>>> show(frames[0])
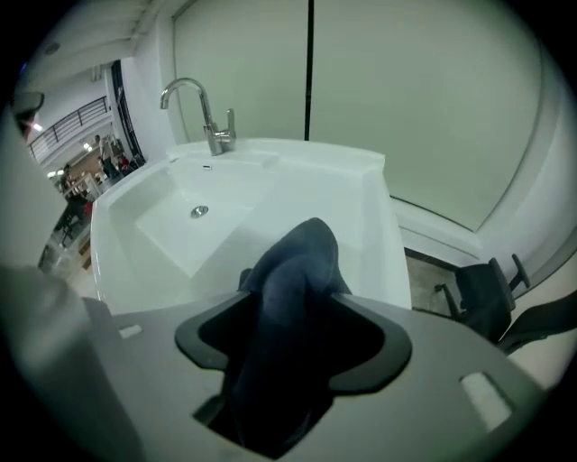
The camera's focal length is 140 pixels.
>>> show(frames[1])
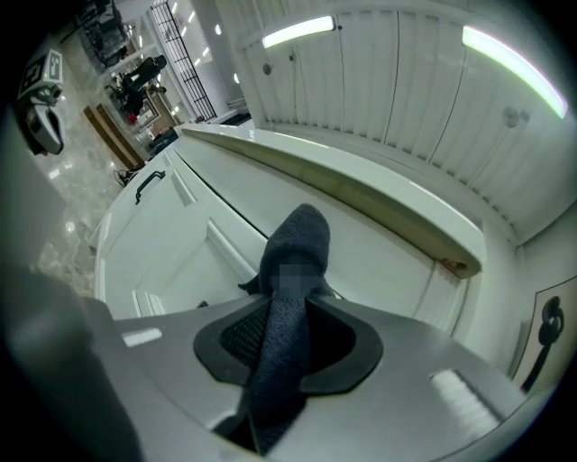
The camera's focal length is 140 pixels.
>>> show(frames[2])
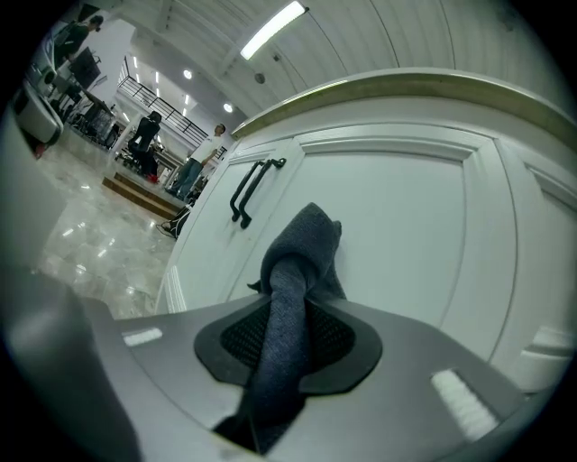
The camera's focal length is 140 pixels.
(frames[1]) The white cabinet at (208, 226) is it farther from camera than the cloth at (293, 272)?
yes

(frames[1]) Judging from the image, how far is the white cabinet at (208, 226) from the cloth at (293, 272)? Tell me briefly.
roughly 0.133 m

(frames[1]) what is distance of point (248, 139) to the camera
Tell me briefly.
About 0.202 m.

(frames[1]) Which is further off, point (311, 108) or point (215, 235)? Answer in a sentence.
It's point (311, 108).

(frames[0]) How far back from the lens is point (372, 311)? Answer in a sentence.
It's 0.065 m away.

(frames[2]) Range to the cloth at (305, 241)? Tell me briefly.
Roughly 0.098 m.

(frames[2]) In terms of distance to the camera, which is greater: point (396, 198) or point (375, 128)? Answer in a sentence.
Point (375, 128) is further away.

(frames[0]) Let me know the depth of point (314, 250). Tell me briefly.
Around 0.106 m.

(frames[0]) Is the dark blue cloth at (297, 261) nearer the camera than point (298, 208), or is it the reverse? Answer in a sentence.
That's the dark blue cloth at (297, 261).

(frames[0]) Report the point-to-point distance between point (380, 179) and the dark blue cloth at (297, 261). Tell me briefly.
Looks like 0.272 m.

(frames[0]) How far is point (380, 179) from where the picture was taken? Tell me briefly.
0.251 m, roughly.

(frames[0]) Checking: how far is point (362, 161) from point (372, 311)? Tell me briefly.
Approximately 0.334 m.

